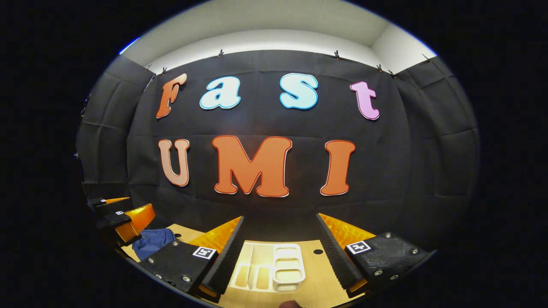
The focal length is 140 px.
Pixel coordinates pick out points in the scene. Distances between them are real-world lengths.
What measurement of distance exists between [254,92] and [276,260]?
80.8cm

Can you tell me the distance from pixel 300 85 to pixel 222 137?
0.46 m

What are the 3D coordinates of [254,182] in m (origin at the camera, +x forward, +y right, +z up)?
(0.603, -0.089, -0.122)

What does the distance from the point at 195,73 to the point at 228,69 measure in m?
0.23

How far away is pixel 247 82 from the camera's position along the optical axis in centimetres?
58.6

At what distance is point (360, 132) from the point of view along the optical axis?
58.1 centimetres

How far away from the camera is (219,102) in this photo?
58.9 cm

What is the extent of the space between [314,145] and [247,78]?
50.4cm

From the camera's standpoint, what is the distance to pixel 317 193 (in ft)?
2.01

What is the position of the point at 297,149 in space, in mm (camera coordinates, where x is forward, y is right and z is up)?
(586, 102, 45)

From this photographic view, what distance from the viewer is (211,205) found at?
63.5cm

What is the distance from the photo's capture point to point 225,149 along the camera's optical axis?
0.59 metres

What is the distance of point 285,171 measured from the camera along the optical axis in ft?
1.96

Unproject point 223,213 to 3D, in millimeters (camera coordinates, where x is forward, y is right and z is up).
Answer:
(636, -263, -326)

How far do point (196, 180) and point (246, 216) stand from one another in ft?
1.08

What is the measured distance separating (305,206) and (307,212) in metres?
0.04

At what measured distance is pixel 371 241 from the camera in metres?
0.06

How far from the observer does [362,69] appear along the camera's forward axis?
572 mm
